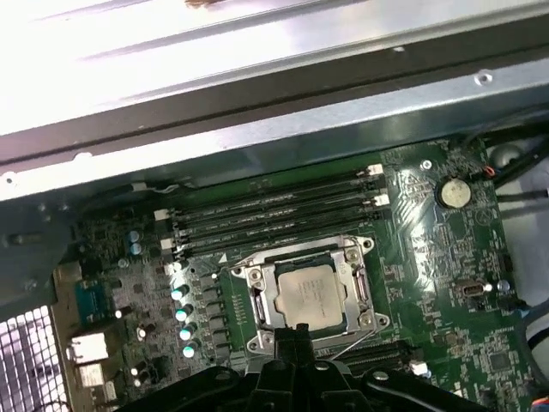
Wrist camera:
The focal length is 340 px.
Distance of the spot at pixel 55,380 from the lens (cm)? It's 22 cm away.
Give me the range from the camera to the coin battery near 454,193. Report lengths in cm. Looks like 23 cm.
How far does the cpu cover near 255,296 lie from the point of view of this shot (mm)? That's 241 mm.
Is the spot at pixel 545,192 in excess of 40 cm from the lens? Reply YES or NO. NO.
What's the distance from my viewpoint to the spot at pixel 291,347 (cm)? Approximately 13 cm.
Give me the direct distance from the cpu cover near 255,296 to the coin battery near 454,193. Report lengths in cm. 16 cm or so.
